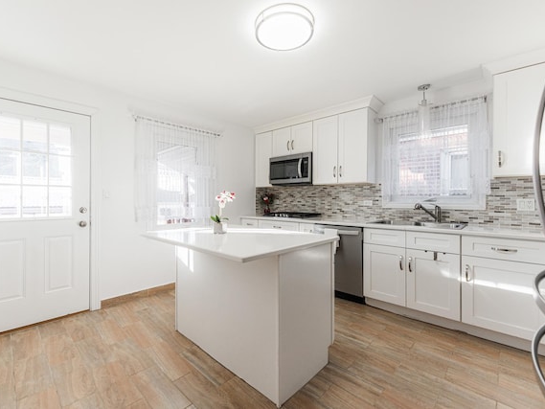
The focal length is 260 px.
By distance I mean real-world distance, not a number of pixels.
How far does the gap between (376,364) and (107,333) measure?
84.0 inches

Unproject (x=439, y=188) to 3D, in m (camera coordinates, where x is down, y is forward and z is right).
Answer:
(-0.17, 2.86, 1.76)

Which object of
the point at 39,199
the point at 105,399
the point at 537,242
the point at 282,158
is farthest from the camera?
the point at 282,158

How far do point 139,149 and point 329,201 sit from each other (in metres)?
2.51

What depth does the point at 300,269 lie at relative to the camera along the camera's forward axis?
5.14 feet

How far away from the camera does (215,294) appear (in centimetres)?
183

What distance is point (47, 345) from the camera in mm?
1978

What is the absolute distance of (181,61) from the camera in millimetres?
2211

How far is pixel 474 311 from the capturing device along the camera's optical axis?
7.20 feet

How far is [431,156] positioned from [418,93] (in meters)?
0.71

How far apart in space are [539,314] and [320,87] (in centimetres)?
259

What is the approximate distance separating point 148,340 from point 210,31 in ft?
7.81

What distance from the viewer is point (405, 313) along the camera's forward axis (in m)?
2.61

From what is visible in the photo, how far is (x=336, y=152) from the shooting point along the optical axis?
330 cm

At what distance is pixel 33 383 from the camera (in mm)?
1563

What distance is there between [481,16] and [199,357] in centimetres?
295

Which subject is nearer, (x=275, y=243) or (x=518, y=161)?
(x=275, y=243)

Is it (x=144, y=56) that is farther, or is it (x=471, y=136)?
(x=471, y=136)

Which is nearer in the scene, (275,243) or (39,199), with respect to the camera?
(275,243)

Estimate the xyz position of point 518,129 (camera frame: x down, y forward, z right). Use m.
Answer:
(-0.61, 2.21, 2.00)

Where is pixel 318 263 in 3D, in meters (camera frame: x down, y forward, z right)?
(0.39, 1.72, 0.29)

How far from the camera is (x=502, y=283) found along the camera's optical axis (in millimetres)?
2088

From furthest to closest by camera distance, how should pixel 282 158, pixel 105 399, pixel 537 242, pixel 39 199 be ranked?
pixel 282 158 → pixel 39 199 → pixel 537 242 → pixel 105 399
